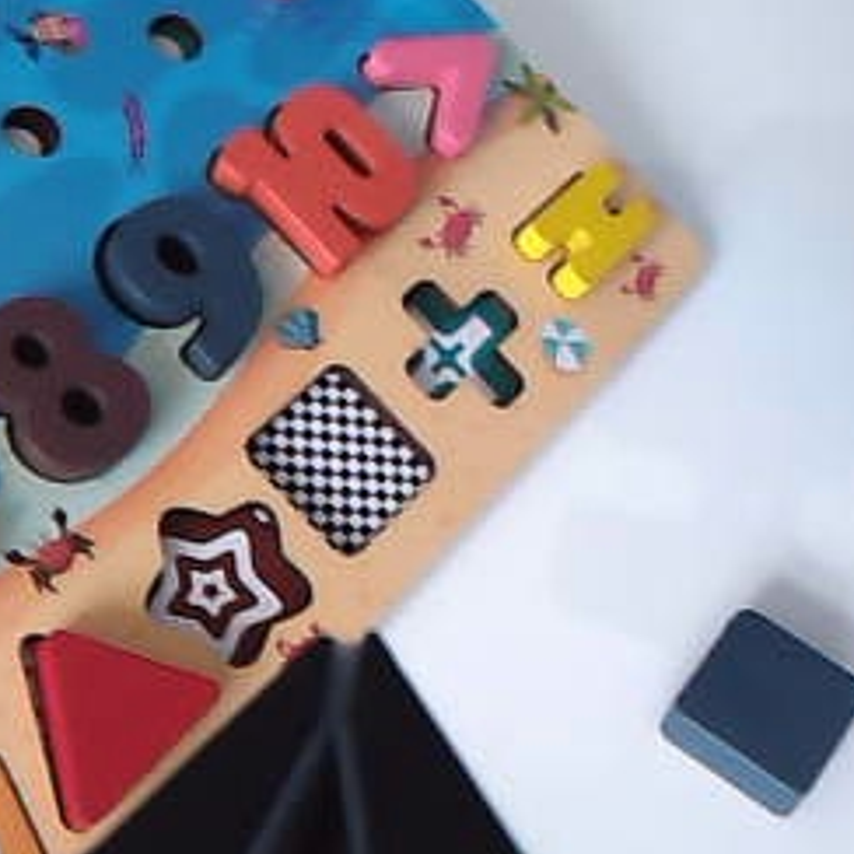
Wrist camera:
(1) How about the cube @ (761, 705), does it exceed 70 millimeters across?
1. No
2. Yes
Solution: 1. No
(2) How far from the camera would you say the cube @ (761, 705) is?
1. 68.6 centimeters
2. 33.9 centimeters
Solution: 2. 33.9 centimeters
